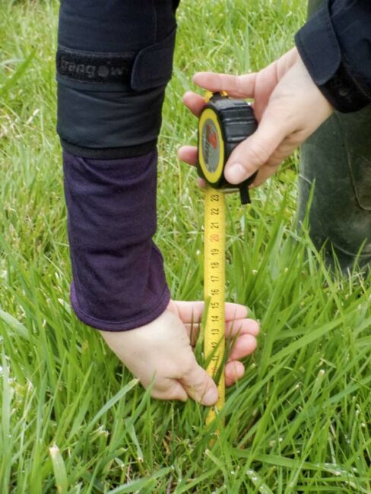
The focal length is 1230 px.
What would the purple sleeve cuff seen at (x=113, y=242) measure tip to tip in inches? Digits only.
4.8
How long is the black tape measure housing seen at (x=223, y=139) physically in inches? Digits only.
2.6
